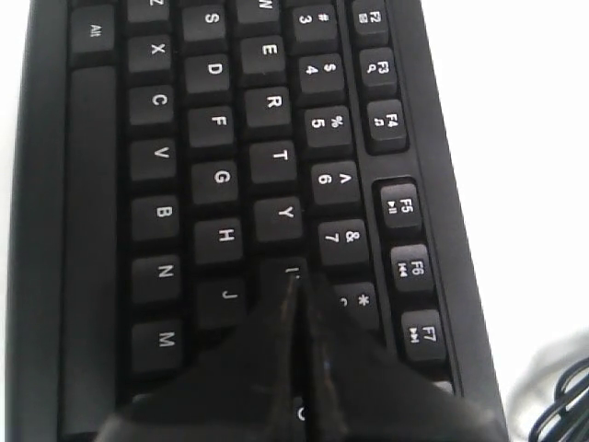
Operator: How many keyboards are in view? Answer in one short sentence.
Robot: There is one keyboard.
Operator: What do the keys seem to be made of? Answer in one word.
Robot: Plastic
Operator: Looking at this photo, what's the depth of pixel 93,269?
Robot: roughly 13.8 centimetres
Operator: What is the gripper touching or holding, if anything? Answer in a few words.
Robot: Nothing clearly held; it's over the keys
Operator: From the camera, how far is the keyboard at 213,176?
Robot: roughly 14.4 centimetres
